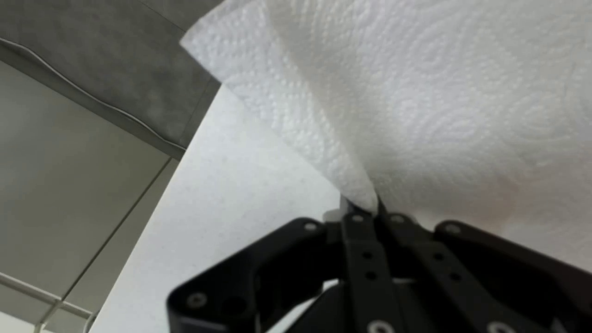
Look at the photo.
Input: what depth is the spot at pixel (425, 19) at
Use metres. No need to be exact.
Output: 0.13 m
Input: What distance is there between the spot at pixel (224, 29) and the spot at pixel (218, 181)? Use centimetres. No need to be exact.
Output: 11 cm
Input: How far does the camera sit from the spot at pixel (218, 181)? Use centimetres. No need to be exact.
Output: 22 cm
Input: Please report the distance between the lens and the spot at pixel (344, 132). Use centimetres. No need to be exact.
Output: 15 cm
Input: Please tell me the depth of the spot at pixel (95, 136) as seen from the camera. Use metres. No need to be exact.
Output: 1.19 m
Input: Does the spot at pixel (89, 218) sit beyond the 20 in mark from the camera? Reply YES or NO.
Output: YES
